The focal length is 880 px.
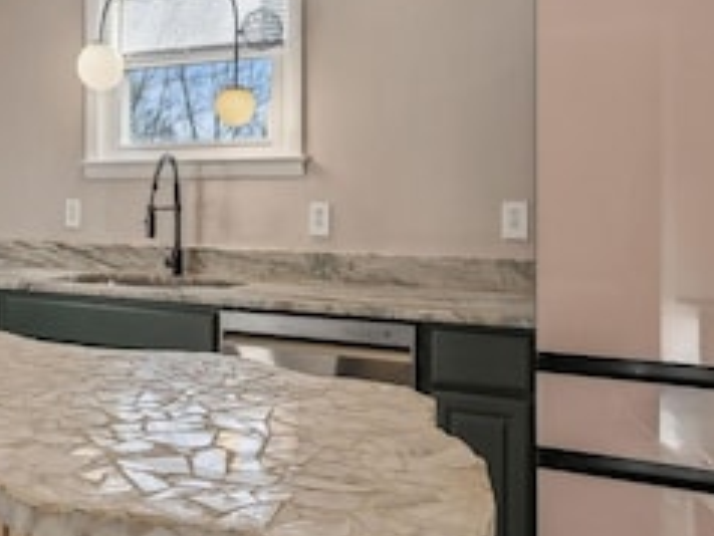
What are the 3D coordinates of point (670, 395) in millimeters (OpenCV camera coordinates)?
(659, 276, 2195)

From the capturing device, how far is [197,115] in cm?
363

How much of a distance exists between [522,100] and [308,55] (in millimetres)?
815

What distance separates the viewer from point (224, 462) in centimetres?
99

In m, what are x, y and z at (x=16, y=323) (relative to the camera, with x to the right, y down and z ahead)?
(-1.28, 0.22, 3.16)

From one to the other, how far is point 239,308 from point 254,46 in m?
1.15

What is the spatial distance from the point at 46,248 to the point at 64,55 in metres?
0.89

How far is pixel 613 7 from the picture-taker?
2.19m

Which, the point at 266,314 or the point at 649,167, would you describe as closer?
the point at 649,167

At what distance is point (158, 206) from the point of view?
11.9ft

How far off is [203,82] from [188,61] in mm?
111

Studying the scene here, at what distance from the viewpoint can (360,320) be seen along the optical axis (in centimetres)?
278

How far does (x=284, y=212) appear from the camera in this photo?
349 cm

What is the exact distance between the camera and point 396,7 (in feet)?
10.9

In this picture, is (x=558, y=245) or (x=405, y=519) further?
(x=558, y=245)

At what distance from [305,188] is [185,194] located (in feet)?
1.75

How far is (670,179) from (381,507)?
1502 mm

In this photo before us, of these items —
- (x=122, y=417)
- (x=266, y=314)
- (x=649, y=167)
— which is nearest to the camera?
(x=122, y=417)

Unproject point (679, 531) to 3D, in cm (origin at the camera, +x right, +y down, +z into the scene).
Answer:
(67, 57, 221)

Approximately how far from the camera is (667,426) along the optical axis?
2.20 metres

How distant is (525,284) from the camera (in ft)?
10.4

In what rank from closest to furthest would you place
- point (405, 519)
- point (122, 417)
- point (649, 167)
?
point (405, 519)
point (122, 417)
point (649, 167)

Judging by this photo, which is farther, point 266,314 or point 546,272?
point 266,314
